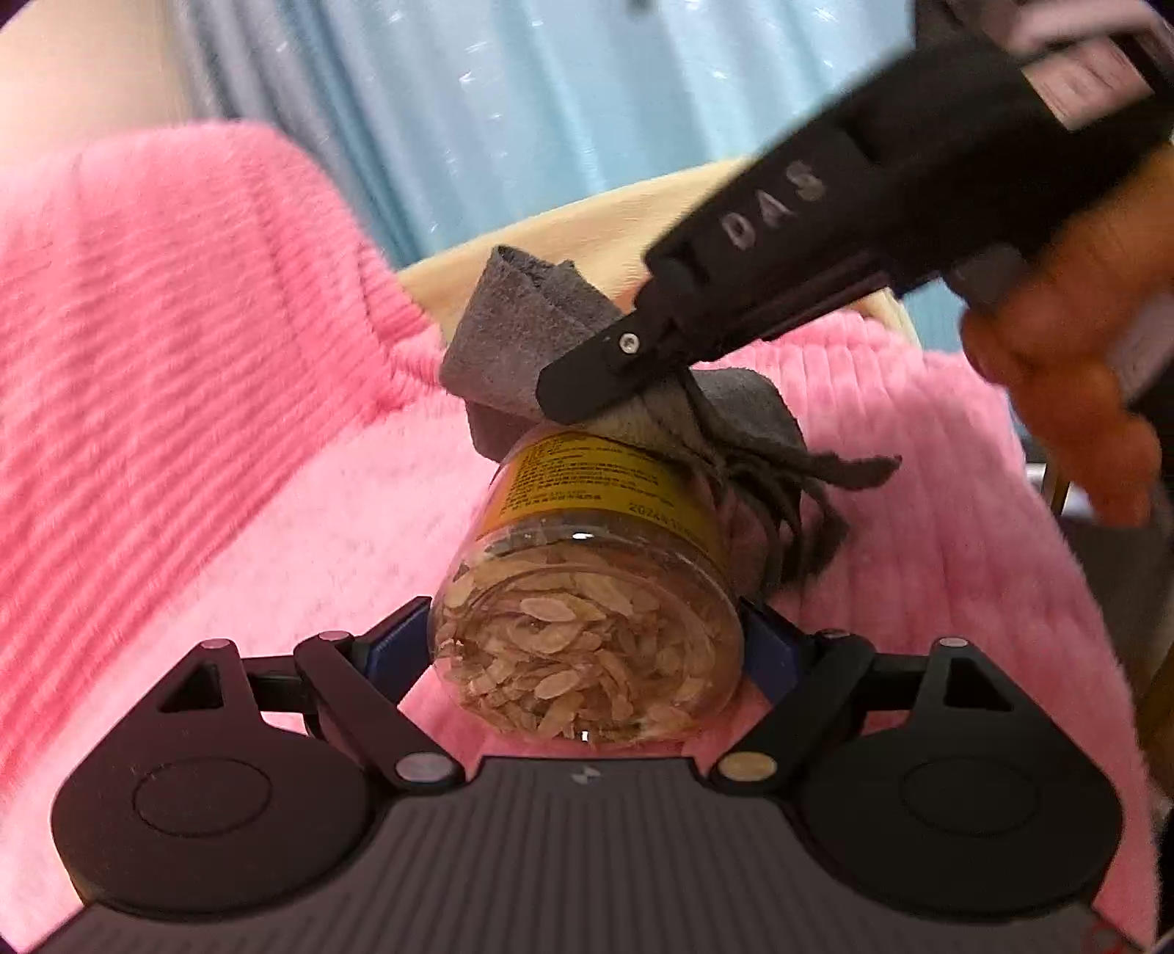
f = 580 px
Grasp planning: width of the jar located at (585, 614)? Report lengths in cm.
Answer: 6.3 cm wide.
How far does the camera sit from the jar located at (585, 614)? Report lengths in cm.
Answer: It's 12.0 cm away.
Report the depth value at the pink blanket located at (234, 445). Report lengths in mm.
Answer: Close to 370 mm.
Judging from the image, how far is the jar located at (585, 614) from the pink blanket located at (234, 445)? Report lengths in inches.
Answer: approx 15.1 in
